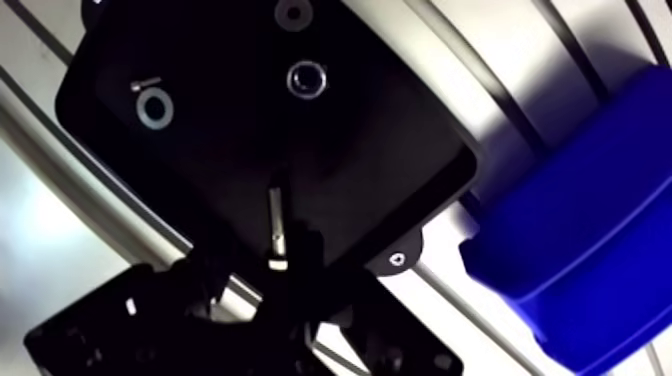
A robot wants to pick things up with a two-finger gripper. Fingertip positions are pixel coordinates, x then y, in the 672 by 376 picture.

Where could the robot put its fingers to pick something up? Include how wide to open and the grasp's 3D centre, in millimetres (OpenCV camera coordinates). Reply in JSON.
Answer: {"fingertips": [[273, 55], [343, 99]], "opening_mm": 39, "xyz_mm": [-11, -57, 173]}

